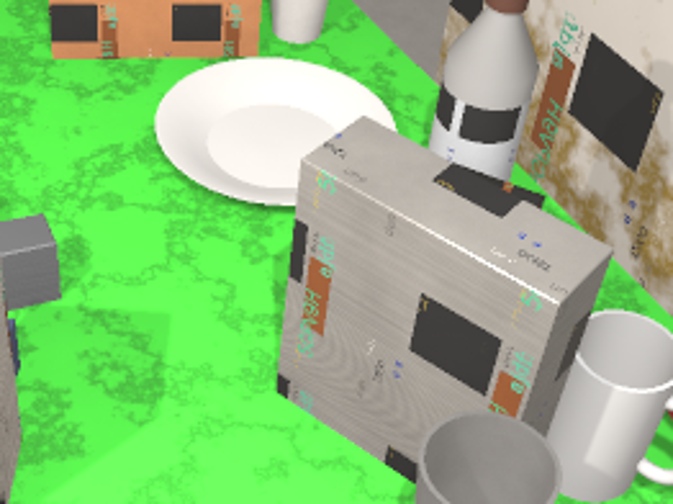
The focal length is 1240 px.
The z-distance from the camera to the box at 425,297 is 70.1 cm.
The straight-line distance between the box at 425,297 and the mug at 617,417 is 14.6 cm.
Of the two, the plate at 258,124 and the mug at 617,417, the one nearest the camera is the mug.
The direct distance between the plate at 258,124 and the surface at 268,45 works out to 12.8 cm.
